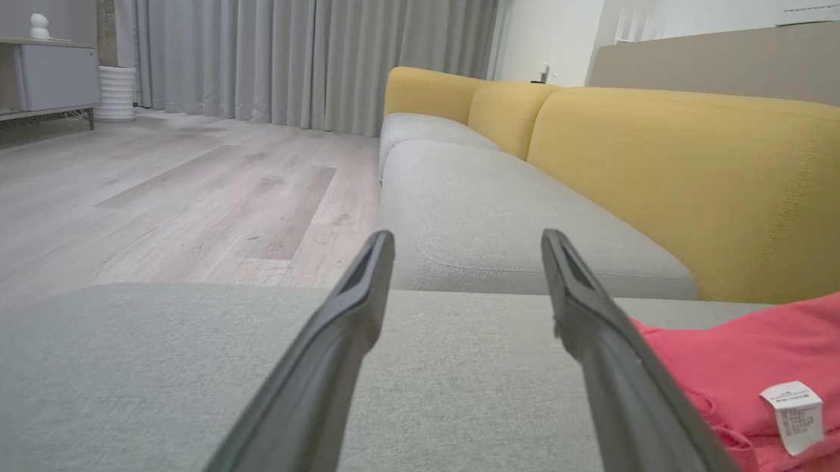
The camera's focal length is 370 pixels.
The breadth of the small white tag seen at (795, 402) is about 1.1 inches.
The distance separating the garment seen at (805, 341) and the small white tag seen at (795, 402) is roughly 2.9 inches.
